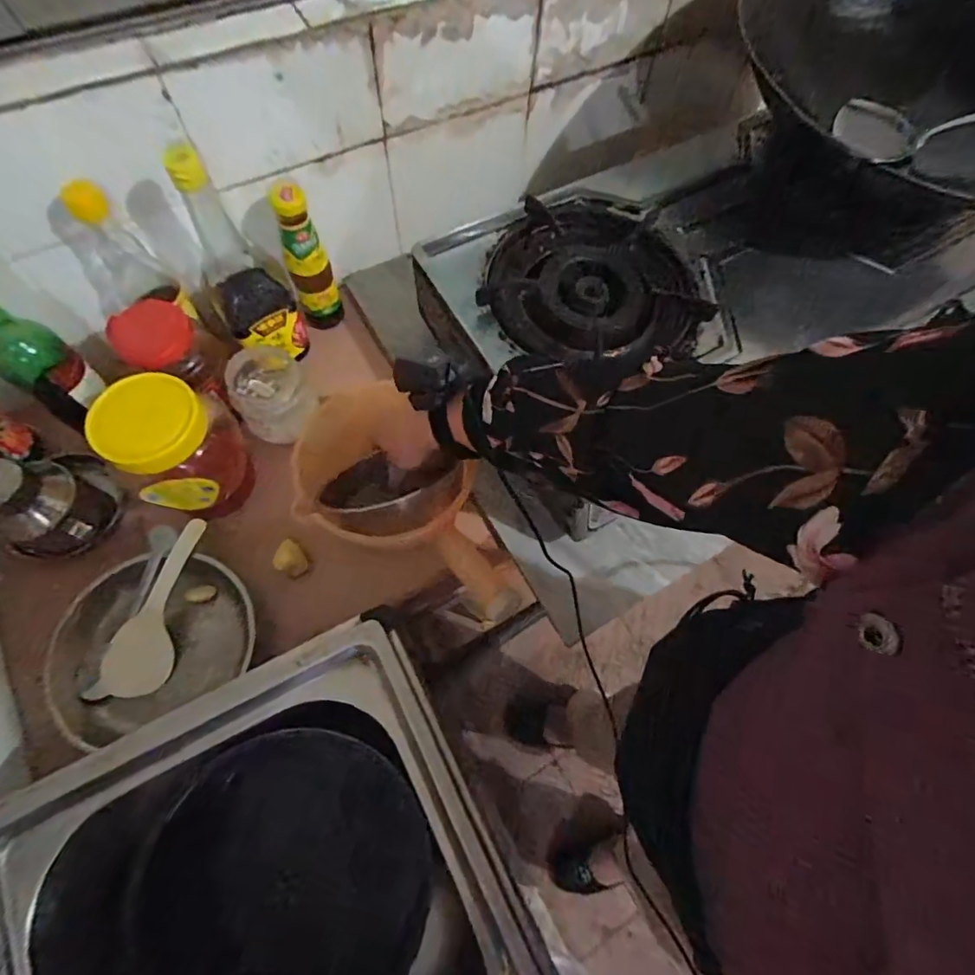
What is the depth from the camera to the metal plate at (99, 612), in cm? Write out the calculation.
Edges: (43, 690), (245, 584)
Physical span parallel to the image plane ≈ 23.1 cm
Span in pixels = √((245 − 43)² + (690 − 584)²) = 228 px
Focal length ≈ 510 px
Distance = focal length × physical span / span in pixels = 510 × 23.1 / 228 = 51.7 cm
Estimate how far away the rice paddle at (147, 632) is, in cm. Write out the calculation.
Edges: (206, 522), (117, 699)
Physical span parallel to the image plane ≈ 20.4 cm
Span in pixels = √((206 − 117)² + (699 − 522)²) = 198 px
Distance = focal length × physical span / span in pixels = 510 × 20.4 / 198 = 52.5 cm
